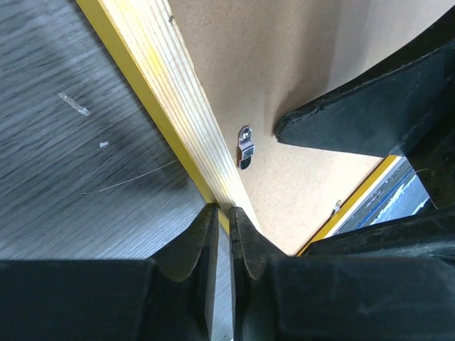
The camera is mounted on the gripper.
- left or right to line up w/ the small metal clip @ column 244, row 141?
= right
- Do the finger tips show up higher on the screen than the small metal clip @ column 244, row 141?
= no
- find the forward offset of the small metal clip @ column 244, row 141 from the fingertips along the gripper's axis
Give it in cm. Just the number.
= 2.7
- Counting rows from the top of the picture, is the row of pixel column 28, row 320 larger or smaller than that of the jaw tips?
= larger
